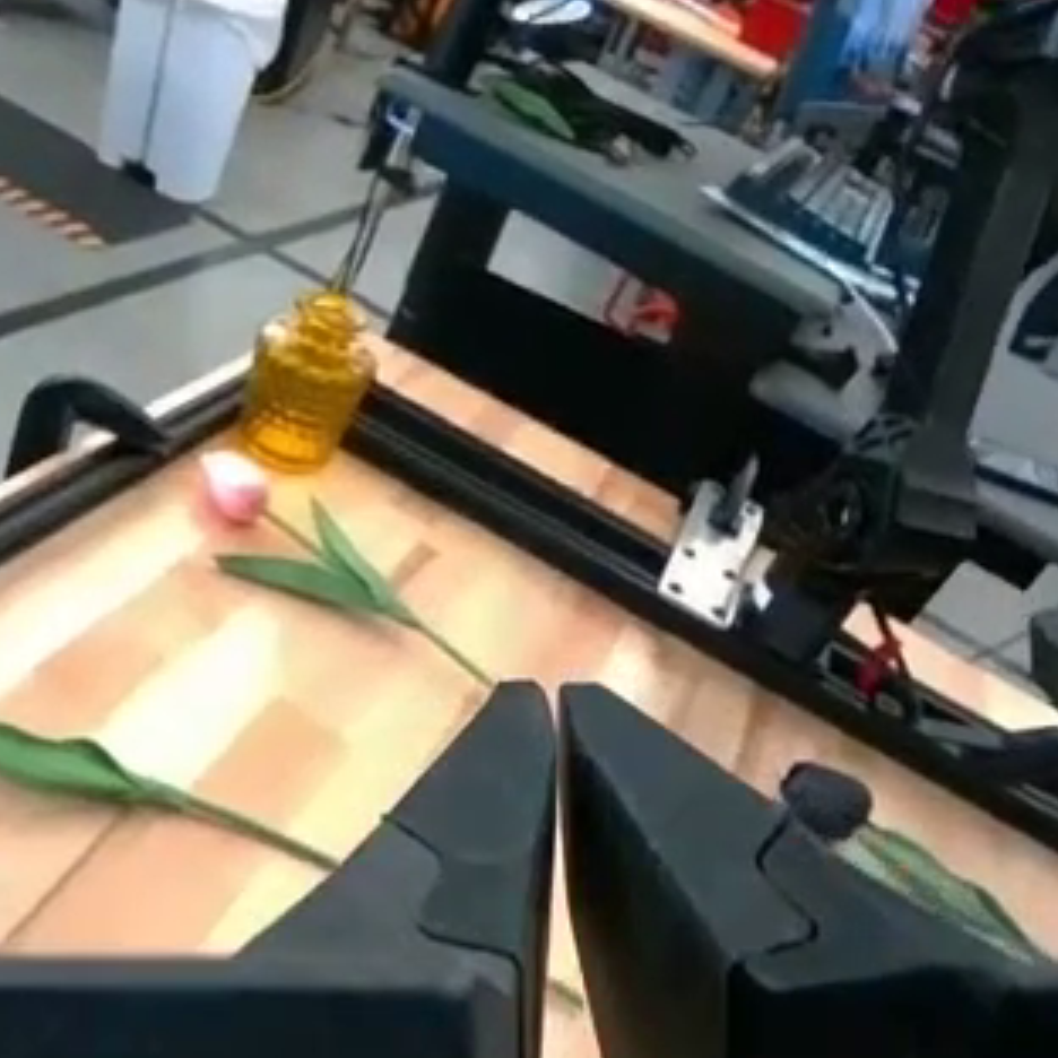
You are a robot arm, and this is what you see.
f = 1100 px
- Should a rope on the yellow vase be pulled rightwards to centre it in the frame?
- Yes.
- Moving the yellow vase the greatest distance sideways to touch a side border, which border, left or right, would it touch?
- Right.
